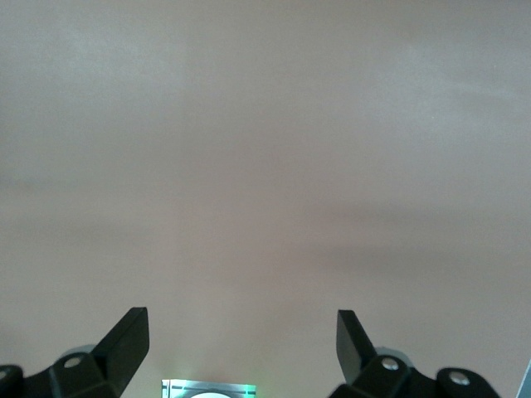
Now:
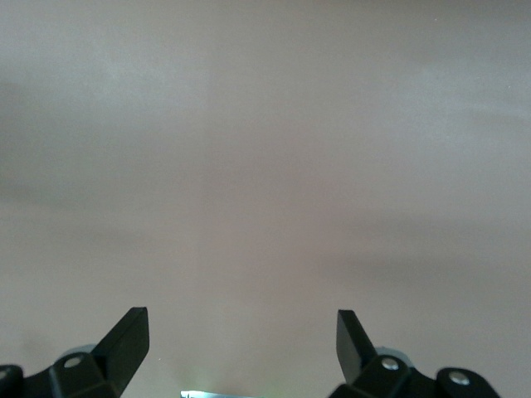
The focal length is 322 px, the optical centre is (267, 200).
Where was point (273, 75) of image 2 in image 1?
[253, 50]
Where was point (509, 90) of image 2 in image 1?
[494, 69]
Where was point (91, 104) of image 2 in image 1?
[57, 78]
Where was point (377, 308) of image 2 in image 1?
[361, 292]
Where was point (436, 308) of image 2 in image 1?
[418, 291]
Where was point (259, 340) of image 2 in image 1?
[241, 326]
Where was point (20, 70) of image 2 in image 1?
out of view
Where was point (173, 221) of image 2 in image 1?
[150, 205]
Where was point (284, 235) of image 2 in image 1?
[266, 218]
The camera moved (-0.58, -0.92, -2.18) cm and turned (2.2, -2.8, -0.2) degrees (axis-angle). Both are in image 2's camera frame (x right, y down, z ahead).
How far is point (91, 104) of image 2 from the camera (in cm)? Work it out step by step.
Same point in image 1: (57, 78)
Lens distortion: small
Corrected for the turn = (57, 78) rotated by (-2.2, 2.8, 0.2) degrees = (82, 95)
Disparity in x = 82 - 91 = -9 px, too small to triangulate
Depth: about 56.6 cm
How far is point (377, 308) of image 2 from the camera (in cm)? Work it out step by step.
Same point in image 1: (361, 292)
Lens distortion: small
Corrected for the turn = (361, 292) rotated by (-2.2, 2.8, 0.2) degrees = (379, 307)
Disparity in x = 379 - 377 = 2 px, too small to triangulate
Depth: about 63.6 cm
